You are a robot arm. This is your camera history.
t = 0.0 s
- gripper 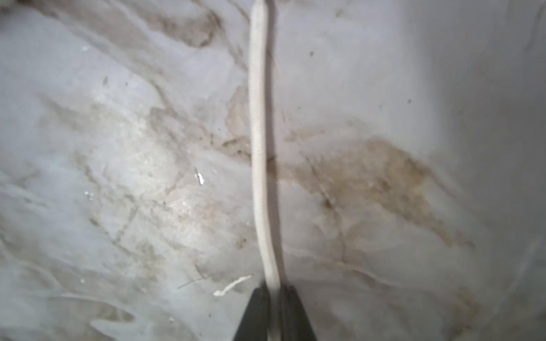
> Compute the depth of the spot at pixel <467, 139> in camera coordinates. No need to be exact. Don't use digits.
Eight centimetres
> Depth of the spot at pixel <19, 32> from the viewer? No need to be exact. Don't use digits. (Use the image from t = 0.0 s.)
Eight centimetres
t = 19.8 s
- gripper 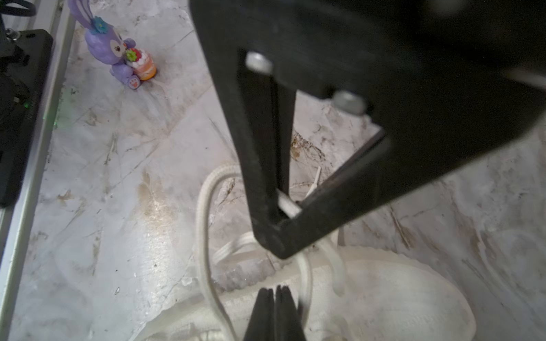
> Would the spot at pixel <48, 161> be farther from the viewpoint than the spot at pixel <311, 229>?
Yes
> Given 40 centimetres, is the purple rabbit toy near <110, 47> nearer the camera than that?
Yes
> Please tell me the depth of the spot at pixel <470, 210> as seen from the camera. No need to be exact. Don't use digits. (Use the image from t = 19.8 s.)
Twenty-two centimetres
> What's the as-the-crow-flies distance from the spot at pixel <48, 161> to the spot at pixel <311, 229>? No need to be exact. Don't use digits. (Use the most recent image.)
Twenty-eight centimetres
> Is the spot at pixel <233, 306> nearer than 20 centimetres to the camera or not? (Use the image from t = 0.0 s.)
Yes
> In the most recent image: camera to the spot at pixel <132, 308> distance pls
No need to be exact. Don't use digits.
Nineteen centimetres
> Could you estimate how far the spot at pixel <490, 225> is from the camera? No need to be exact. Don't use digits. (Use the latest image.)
Twenty-one centimetres
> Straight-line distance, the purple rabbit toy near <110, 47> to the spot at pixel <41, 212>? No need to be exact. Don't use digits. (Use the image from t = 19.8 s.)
Sixteen centimetres
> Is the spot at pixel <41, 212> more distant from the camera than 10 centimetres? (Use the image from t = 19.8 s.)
Yes
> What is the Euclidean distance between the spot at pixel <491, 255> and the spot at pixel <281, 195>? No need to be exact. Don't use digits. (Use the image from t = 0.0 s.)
Eight centimetres
